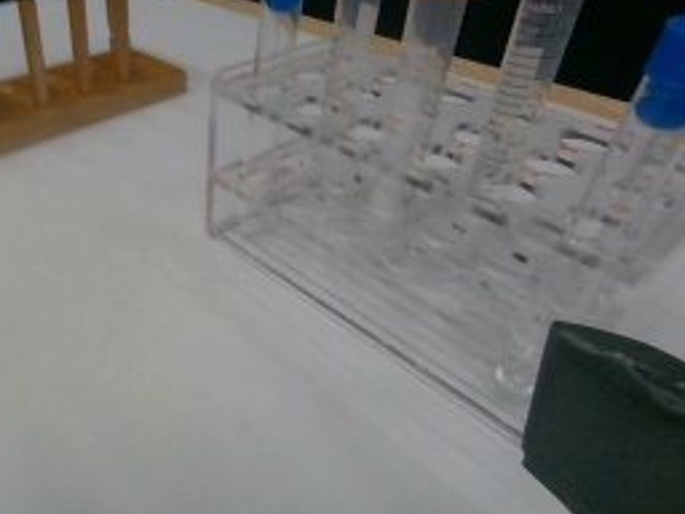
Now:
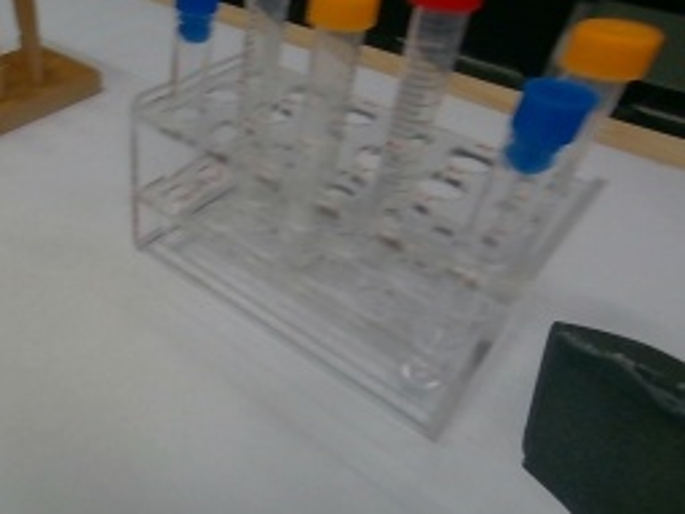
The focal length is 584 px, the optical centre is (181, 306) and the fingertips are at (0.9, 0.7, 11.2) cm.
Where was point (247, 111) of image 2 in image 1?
[334, 89]
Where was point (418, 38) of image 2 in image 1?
[529, 4]
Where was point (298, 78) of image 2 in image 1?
[390, 63]
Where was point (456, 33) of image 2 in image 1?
out of view
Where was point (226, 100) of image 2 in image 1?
[312, 79]
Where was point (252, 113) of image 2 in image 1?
[340, 92]
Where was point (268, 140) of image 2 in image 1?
[356, 117]
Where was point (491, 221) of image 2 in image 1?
[612, 200]
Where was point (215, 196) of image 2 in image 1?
[295, 190]
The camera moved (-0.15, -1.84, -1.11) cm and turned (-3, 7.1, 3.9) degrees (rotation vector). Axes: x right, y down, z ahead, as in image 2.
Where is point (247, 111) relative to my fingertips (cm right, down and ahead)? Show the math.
Match in image 1: (334, 89)
Lens distortion: small
Corrected for the turn = (334, 89) rotated by (3, -7.1, -3.9) degrees = (245, 51)
Shift in y = 51 − 111 = -60 px
Pixels from centre = 51 − 306 = -255 px
Depth = (focal length × move down − pixels from centre × move ahead) ÷ shift = (584 × (-1.84) − (-255) × (-1.11)) ÷ (-60) = (-1074.56 − 283.05) ÷ (-60) = -1357.61 ÷ (-60) = 22.6 cm
Right of the camera = (x − centre x) × depth ÷ focal length = (247 − 181) × 22.6 ÷ 584 = 2.6 cm
Down from the camera = (y − centre y) × depth ÷ focal length = (111 − 306) × 22.6 ÷ 584 = -7.5 cm
Offset = (right, down, depth) − fingertips = (2.6, -7.5, 22.6) − (0.9, 0.7, 11.2) = (1.7, -8.2, 11.4) cm
Between the fingers? no
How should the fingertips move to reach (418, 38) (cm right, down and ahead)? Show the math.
Match in image 1: (529, 4)
Lens distortion: small
Corrected for the turn = (529, 4) rotated by (3, -7.1, -3.9) degrees = (425, -36)
Shift in y = -36 − 38 = -74 px
Pixels from centre = -36 − 306 = -342 px
Depth = (focal length × move down − pixels from centre × move ahead) ÷ shift = (584 × (-1.84) − (-342) × (-1.11)) ÷ (-74) = (-1074.56 − 379.62) ÷ (-74) = -1454.18 ÷ (-74) = 19.7 cm
Right of the camera ≈ 8.1 cm
Down from the camera ≈ -9.1 cm
Offset = (right, down, depth) − fingertips = (8.1, -9.1, 19.7) − (0.9, 0.7, 11.2) = (7.2, -9.8, 8.5) cm
Between the fingers? no
